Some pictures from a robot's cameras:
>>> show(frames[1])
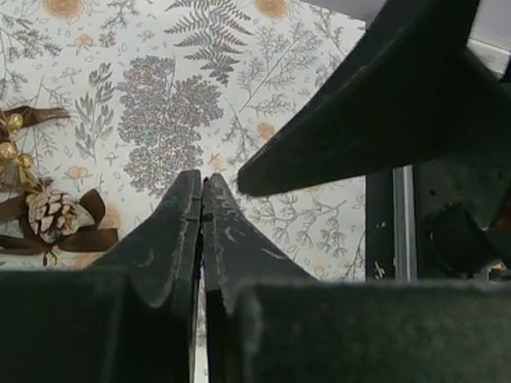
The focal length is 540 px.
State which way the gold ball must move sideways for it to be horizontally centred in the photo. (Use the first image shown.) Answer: right
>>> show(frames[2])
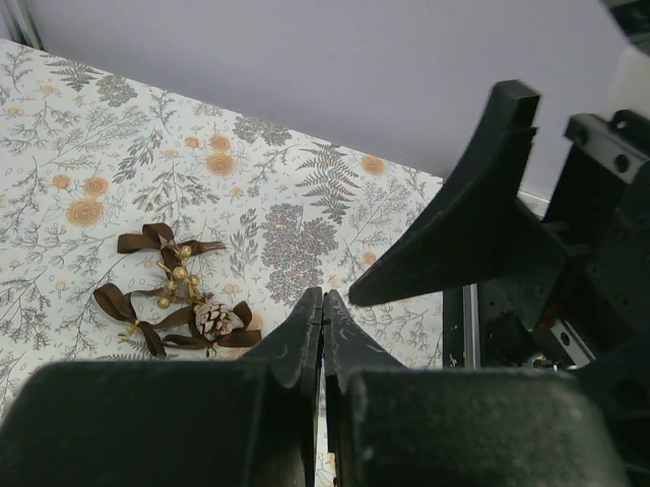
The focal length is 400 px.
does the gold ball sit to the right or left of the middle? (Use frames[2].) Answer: left
